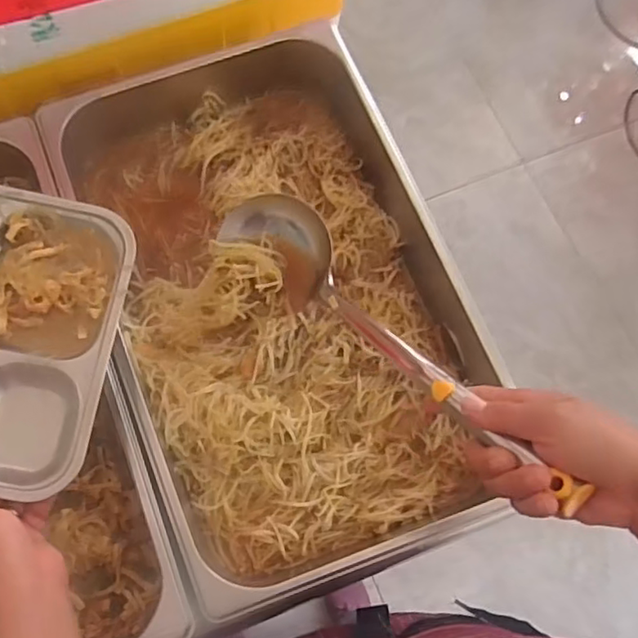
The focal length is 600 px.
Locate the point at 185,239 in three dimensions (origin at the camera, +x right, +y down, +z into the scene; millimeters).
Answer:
(-149, -80, 649)

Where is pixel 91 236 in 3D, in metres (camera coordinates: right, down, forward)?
(-0.196, -0.066, 0.503)

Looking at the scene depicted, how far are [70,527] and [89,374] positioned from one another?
0.148 metres

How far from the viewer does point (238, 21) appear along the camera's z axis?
690mm

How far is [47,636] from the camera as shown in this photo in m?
0.342

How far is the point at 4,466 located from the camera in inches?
16.34

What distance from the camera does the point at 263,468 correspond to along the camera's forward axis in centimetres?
54.7

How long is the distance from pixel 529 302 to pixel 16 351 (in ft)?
4.606

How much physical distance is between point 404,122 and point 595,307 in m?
0.692

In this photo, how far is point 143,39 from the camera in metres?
0.650

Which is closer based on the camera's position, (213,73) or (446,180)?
(213,73)

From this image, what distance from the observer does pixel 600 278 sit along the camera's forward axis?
156.7 centimetres

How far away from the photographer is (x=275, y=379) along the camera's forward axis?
23.34 inches

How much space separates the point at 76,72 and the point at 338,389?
42.6 centimetres

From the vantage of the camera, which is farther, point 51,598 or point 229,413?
point 229,413

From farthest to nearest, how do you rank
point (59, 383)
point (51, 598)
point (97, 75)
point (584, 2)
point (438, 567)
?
point (584, 2) → point (438, 567) → point (97, 75) → point (59, 383) → point (51, 598)

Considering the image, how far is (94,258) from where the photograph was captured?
19.56 inches

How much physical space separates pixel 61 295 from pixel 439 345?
1.188ft

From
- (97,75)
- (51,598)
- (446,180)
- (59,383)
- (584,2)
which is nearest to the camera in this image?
(51,598)

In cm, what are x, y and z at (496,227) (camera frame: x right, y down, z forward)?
(43.9, -21.6, 167.1)

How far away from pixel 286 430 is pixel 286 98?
38.4 centimetres

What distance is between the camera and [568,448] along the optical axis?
1.159ft

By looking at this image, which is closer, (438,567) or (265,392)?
(265,392)
